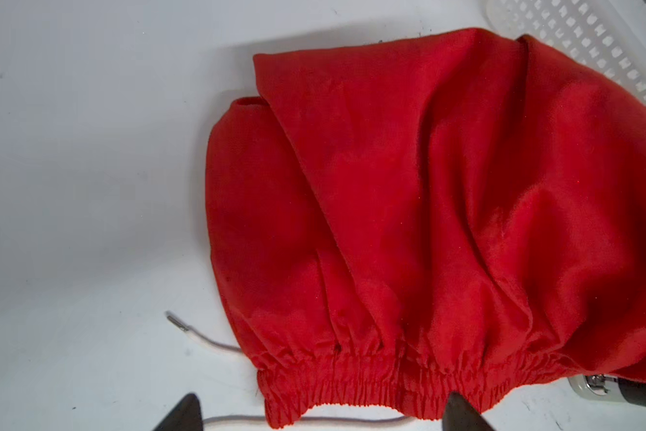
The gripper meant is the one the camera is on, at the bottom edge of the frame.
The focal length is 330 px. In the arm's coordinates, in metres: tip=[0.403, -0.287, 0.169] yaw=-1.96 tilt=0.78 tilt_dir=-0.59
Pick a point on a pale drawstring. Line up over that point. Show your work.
Pale drawstring: pixel (236, 419)
Going straight down, the gripper lands at: (279, 365)
Error right in the picture: about -0.026 m
Error up in the picture: about -0.035 m
Picture right, in the arm's axes = (cos(yaw), sin(yaw)) = (cos(-1.96), sin(-1.96)) = (-0.379, -0.925)
Picture up, in the arm's axes = (-sin(yaw), cos(yaw)) = (0.925, -0.379)
Move = error right * picture right + error up * picture up = -0.026 * (-0.379, -0.925) + (-0.035) * (0.925, -0.379) = (-0.023, 0.037) m
Goal = tip + move = (0.403, -0.287) + (-0.023, 0.037) = (0.380, -0.250) m
Distance to move = sqrt((-0.023)^2 + 0.037^2) = 0.044 m
Lined up before moving (within 0.02 m)? 0.044 >= 0.02, so no
